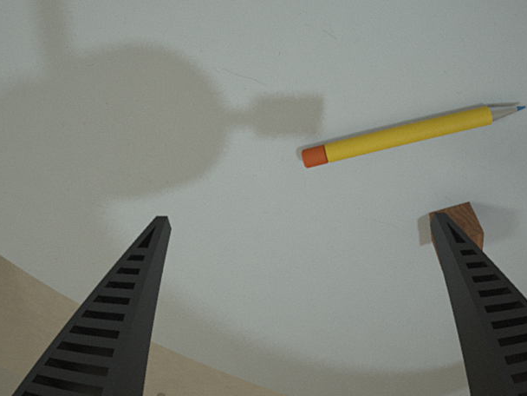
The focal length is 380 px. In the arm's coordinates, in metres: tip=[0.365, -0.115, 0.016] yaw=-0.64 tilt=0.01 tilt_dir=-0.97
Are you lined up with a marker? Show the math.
Marker: pixel (404, 135)
Where the gripper would land: (293, 89)
Offset right in the picture ≈ 0.064 m
Offset up in the picture ≈ -0.024 m
Picture right, in the arm's axes = (cos(yaw), sin(yaw)) = (cos(-0.64), sin(-0.64)) = (0.802, -0.597)
Picture up, in the arm's axes = (-sin(yaw), cos(yaw)) = (0.597, 0.802)
Move = offset right * picture right + offset up * picture up = 0.064 * (0.802, -0.597) + (-0.024) * (0.597, 0.802) = (0.037, -0.057) m
New position = tip + move = (0.365, -0.115) + (0.037, -0.057) = (0.402, -0.172) m
Length of the move = sqrt(0.037^2 + (-0.057)^2) = 0.068 m
Lined up (within 0.02 m)? 0.068 >= 0.02, so no
